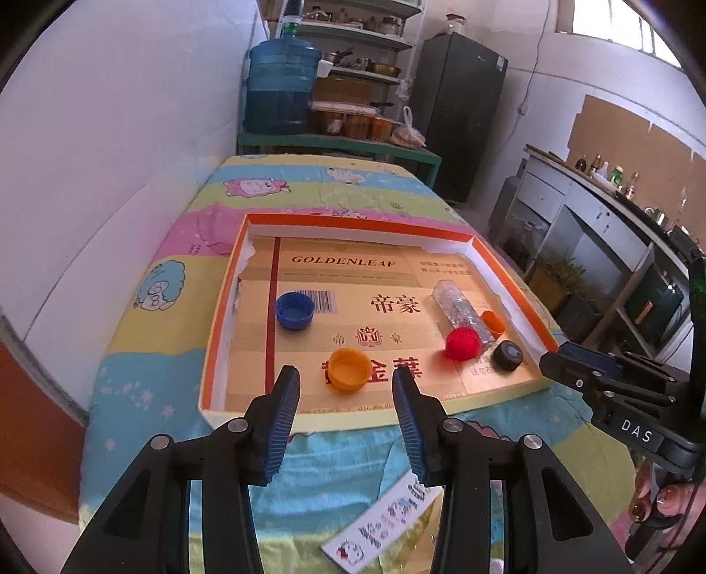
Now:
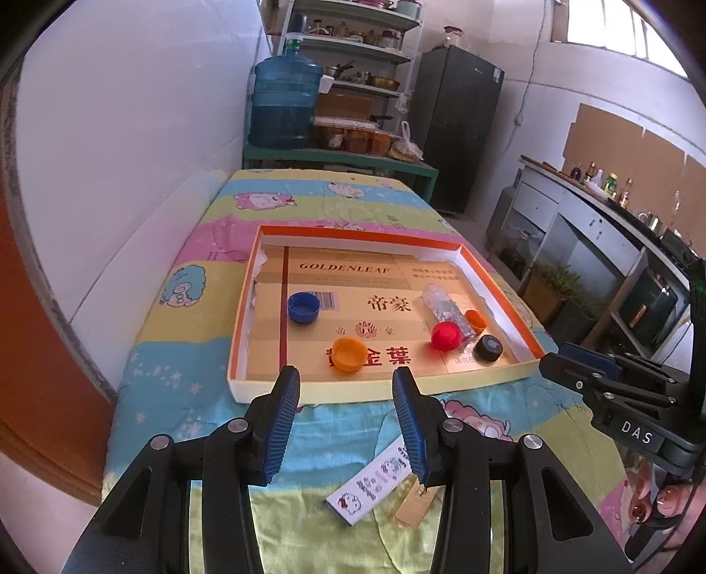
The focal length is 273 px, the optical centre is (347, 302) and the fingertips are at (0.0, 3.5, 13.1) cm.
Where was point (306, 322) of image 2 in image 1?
[298, 328]
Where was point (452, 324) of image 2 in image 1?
[469, 330]
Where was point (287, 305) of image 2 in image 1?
[275, 308]
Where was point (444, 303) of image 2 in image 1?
[458, 303]
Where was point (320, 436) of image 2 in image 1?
[315, 471]
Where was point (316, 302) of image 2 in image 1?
[310, 304]
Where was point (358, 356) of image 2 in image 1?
[360, 370]
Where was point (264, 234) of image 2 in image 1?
[253, 223]
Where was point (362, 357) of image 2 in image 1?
[365, 372]
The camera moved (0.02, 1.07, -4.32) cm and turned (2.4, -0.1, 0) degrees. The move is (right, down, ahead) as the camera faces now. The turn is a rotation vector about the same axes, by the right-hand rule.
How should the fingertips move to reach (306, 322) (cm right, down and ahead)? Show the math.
In image 1: (298, 328)
Lens distortion: small
With the camera's turn undone = (298, 328) rotated by (-2.4, 0.1, 0) degrees = (298, 340)
Disparity in y = 340 - 322 = 18 px
Pixels from centre = 340 - 302 = 38 px
Depth = (focal length · move down - pixels from centre · move ahead) / disparity = (273 · 1.07 - 38 · (-4.32)) / 18 = (292.11 - (-164.16)) / 18 = 456.27 / 18 = 25.3 cm
Right of the camera = (x - centre x) · depth / focal length = (306 - 347) · 25.3 / 273 = -3.8 cm
Down from the camera = (y - centre y) · depth / focal length = (322 - 302) · 25.3 / 273 = 1.9 cm
From the fingertips = (right, down, depth) - fingertips = (-3.8, 1.9, 25.3) - (0.0, 3.5, 13.1) = (-3.8, -1.6, 12.2) cm
If I closed now, would that point be between the fingertips? no
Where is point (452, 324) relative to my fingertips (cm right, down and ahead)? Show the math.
In image 1: (469, 330)
Lens distortion: too large to triangulate
Estimated depth ≈ 24.9 cm
Right of the camera ≈ 10.1 cm
Down from the camera ≈ 2.1 cm
From the fingertips = (right, down, depth) - fingertips = (10.1, 2.1, 24.9) - (0.0, 3.5, 13.1) = (10.1, -1.4, 11.8) cm
If I closed now, would that point be between the fingertips? no
